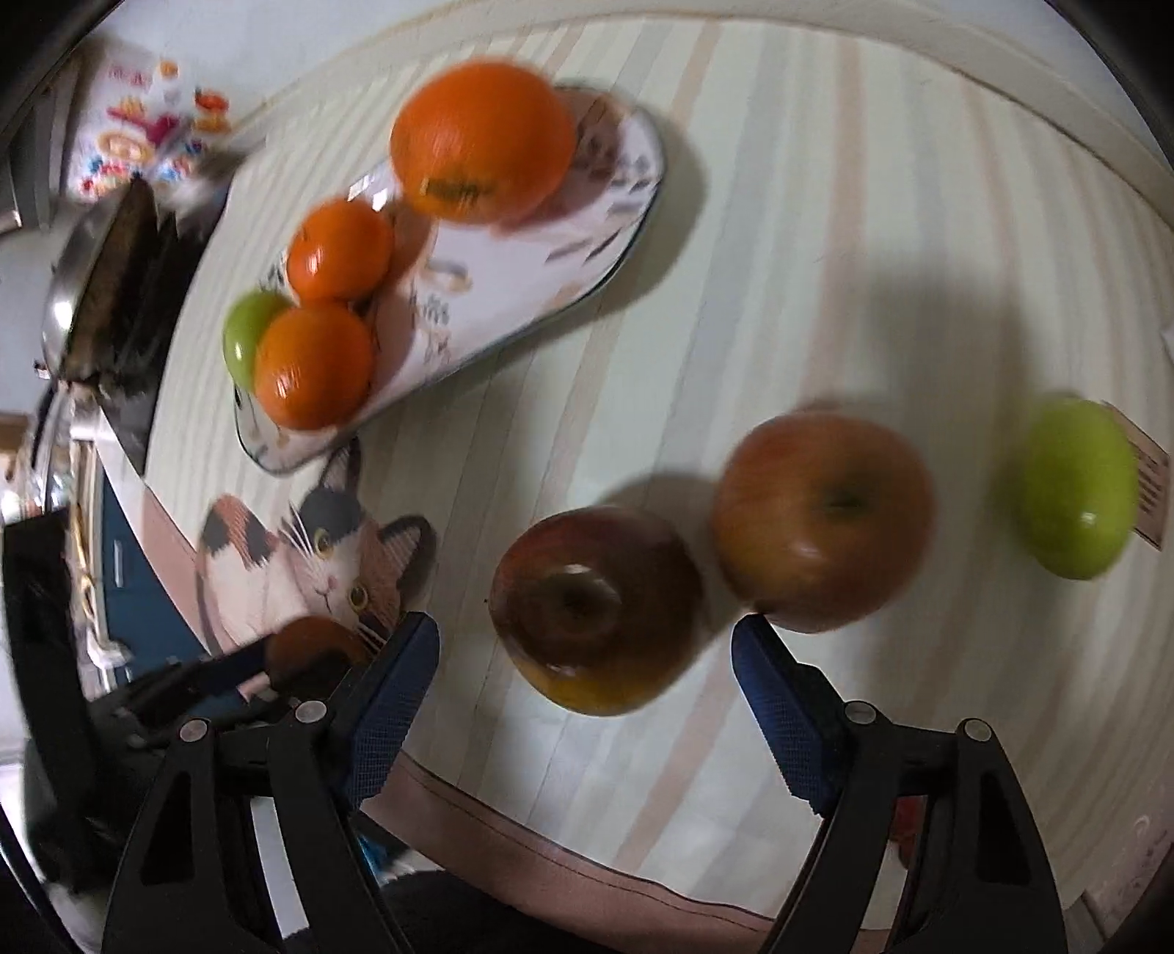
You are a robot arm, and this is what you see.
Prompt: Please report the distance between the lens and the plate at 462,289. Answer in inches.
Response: 7.4 in.

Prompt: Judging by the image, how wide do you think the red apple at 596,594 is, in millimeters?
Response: 49 mm.

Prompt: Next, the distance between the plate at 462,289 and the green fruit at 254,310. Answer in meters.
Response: 0.122 m.

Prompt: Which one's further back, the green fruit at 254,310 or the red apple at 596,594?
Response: The green fruit.

